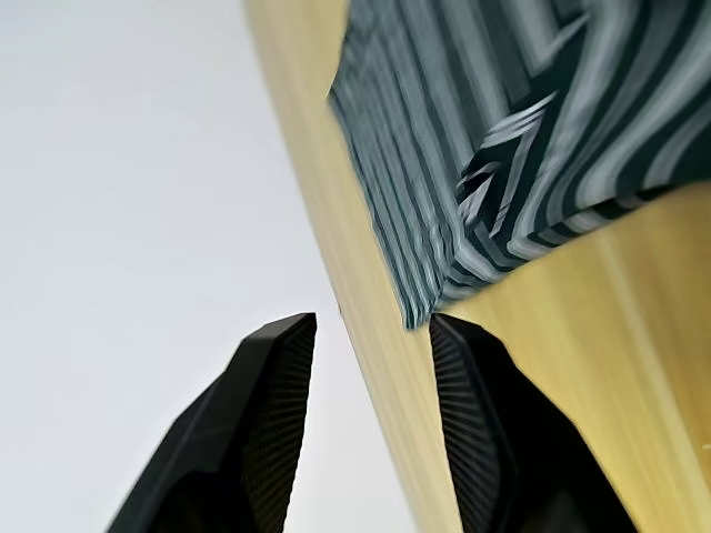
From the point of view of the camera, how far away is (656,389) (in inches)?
5.92

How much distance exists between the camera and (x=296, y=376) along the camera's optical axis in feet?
0.26

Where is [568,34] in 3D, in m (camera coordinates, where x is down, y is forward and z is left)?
(-0.109, 0.143, -0.088)

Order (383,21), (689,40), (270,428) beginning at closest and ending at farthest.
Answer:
(270,428), (689,40), (383,21)

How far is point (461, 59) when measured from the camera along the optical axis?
0.642 feet

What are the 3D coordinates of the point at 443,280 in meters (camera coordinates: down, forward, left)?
(-0.007, 0.270, -0.066)

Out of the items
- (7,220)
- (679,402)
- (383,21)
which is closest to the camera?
(679,402)

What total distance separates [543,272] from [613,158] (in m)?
0.07

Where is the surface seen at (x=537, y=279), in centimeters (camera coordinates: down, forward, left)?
(-0.5, 19.3, -10.1)

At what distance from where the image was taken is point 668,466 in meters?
0.15

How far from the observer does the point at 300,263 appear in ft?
2.12

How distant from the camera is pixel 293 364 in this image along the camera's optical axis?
0.08 meters

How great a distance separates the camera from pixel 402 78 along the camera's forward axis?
255mm

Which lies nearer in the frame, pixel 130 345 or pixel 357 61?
pixel 357 61

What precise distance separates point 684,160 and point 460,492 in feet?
0.44

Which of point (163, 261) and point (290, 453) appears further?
point (163, 261)

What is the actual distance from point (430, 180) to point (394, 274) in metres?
0.12

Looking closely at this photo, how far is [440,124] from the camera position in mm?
228

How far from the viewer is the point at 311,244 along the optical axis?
65.4 cm

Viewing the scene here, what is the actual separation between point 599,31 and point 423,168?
0.451ft

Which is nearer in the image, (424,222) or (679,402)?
(679,402)

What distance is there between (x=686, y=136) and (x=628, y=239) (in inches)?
1.70

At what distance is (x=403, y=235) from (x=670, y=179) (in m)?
0.21
